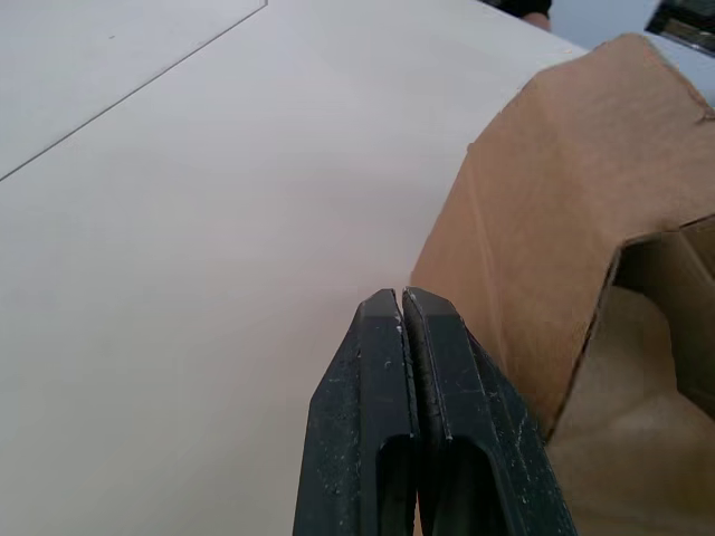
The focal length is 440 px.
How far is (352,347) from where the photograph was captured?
0.073m

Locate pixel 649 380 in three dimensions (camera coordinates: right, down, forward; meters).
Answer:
(0.085, 0.033, 0.127)

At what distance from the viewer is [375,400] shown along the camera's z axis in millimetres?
60

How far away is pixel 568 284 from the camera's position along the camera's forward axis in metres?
0.070

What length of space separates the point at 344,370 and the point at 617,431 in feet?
0.328

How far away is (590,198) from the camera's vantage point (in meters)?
0.073

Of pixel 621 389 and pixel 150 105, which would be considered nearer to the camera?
pixel 621 389

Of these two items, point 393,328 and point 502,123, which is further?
point 502,123

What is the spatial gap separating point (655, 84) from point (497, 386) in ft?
0.211

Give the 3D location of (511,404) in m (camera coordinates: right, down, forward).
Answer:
(0.022, 0.020, 0.062)

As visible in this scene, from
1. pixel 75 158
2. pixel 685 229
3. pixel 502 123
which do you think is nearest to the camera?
pixel 685 229

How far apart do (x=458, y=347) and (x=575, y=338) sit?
0.060 feet

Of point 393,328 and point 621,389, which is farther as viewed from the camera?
point 621,389

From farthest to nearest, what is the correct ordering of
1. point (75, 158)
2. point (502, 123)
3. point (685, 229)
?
point (75, 158) > point (502, 123) > point (685, 229)

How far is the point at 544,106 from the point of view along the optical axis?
0.318 feet

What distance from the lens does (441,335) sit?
2.75 inches

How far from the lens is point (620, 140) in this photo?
7.7 centimetres

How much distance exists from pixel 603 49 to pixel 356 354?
3.43 inches

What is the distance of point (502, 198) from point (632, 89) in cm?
3.2

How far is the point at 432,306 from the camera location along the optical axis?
7.8 cm

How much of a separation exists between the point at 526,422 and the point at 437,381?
0.044 ft

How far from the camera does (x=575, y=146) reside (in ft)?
0.271

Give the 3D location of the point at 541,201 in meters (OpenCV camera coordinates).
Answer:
(0.036, -0.013, 0.086)
